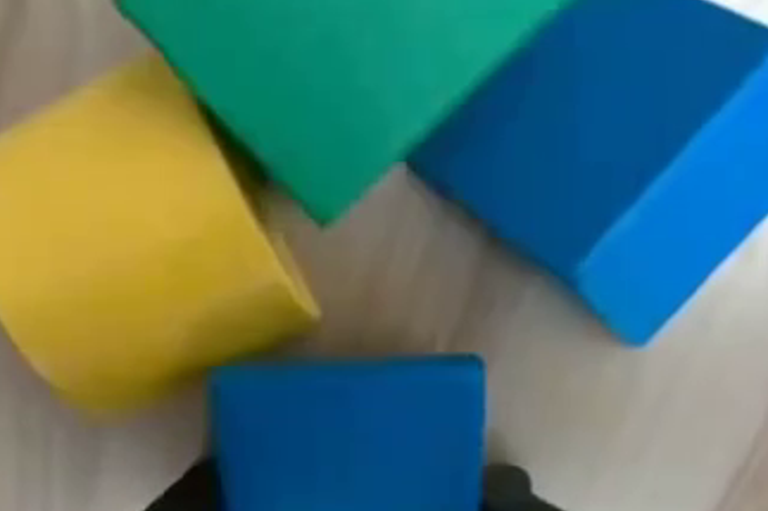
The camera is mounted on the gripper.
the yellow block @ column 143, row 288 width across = 2.9 centimetres
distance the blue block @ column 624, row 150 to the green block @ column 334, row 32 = 3.1 centimetres
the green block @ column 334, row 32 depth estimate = 7.1 centimetres
